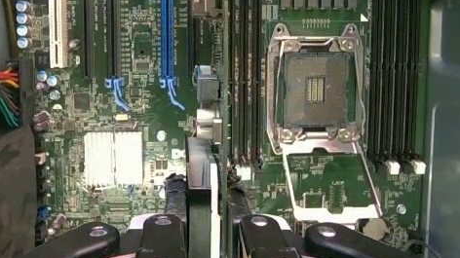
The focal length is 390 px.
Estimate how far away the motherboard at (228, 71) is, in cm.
30.4
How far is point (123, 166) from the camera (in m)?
0.30
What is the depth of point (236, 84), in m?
0.30
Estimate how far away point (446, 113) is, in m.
0.28
